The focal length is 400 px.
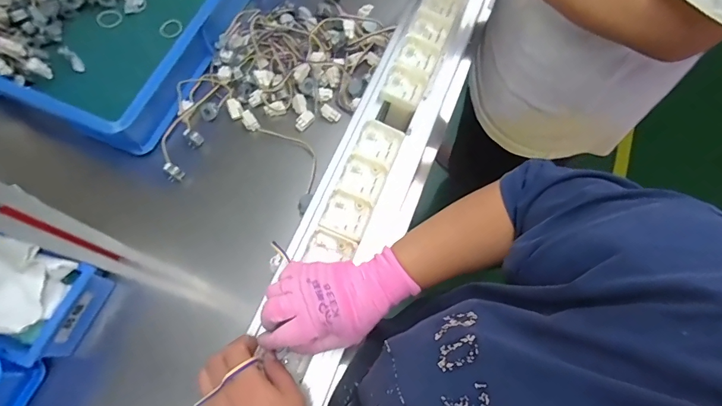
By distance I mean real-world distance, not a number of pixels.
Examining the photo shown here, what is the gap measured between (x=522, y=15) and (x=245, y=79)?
436 mm

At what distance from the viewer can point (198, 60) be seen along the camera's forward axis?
25.45 inches

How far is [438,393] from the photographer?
0.252 metres

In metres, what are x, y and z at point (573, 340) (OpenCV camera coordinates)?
(0.112, 0.073, 0.209)

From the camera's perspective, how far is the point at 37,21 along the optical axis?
25.80 inches

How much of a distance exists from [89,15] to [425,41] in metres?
0.603

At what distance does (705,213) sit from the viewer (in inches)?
8.75

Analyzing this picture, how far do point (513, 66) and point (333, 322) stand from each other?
0.496 m

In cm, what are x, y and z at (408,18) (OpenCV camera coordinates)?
(6.9, -26.7, 57.1)

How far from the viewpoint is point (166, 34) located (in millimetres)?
705

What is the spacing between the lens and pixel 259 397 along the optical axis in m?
0.341

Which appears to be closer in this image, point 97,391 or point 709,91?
point 97,391

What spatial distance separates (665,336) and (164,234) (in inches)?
33.78

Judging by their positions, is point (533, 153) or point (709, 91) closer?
point (533, 153)

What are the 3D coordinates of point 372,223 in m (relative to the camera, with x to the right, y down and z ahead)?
(0.020, 0.036, 0.702)

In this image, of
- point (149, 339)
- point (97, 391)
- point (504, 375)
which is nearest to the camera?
point (504, 375)

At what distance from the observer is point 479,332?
26.1cm

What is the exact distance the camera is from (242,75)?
2.174ft

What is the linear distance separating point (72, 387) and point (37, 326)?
0.136 metres

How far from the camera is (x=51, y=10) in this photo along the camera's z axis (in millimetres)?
672

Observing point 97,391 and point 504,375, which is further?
point 97,391

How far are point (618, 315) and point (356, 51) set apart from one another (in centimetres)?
60.5

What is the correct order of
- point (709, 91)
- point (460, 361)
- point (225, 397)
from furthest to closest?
point (709, 91) > point (225, 397) > point (460, 361)
